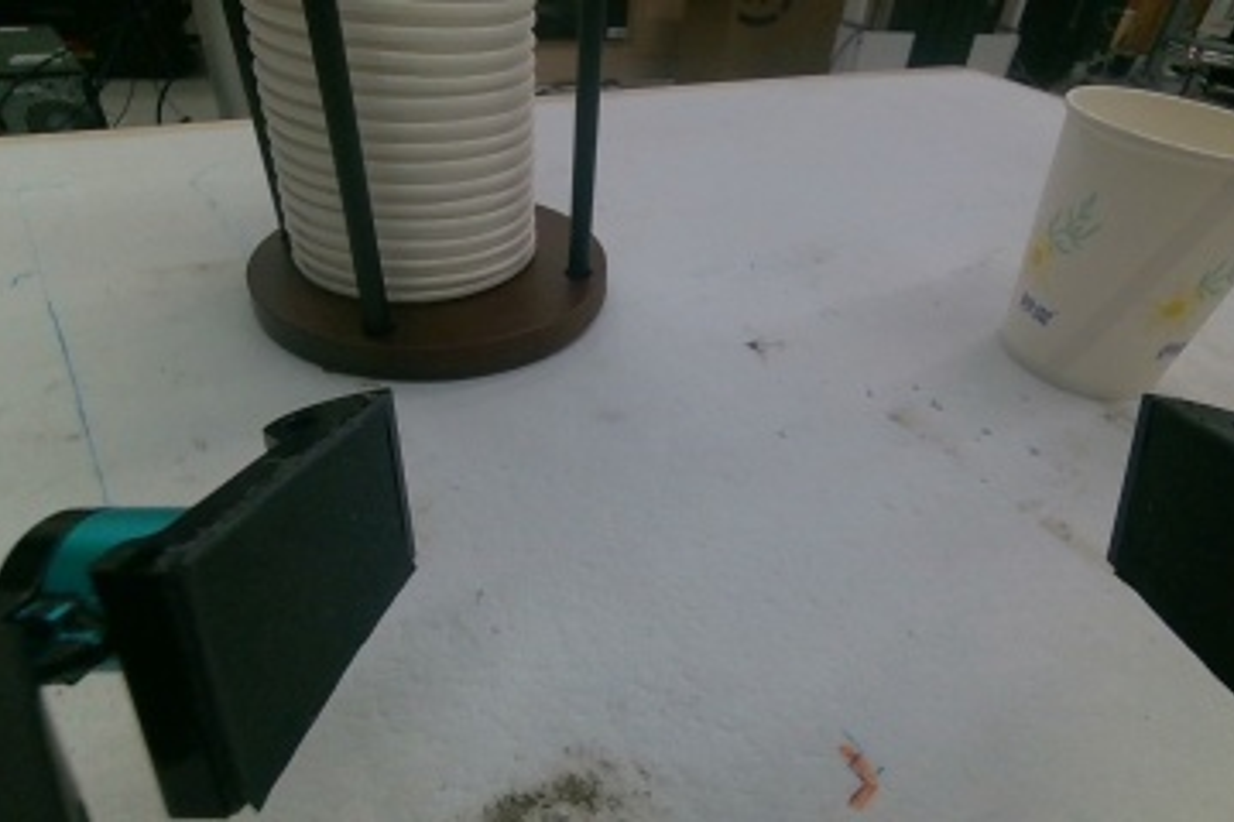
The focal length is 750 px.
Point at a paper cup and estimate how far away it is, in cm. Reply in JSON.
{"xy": [1180, 179], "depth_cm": 19.2}
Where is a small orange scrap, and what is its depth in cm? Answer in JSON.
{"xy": [865, 779], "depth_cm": 12.9}
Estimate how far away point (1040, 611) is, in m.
0.17
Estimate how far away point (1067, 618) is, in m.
0.17
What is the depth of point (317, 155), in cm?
18.8
